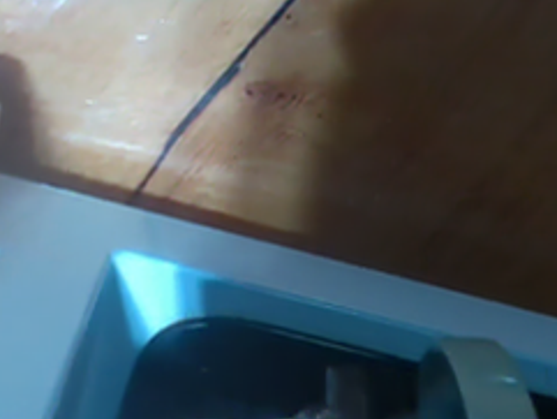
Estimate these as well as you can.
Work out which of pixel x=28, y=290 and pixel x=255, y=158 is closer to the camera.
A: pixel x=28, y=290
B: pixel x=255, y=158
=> A: pixel x=28, y=290
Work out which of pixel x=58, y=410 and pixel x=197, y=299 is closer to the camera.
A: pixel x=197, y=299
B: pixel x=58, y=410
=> B: pixel x=58, y=410
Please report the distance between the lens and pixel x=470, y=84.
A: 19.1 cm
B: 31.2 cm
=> B: 31.2 cm
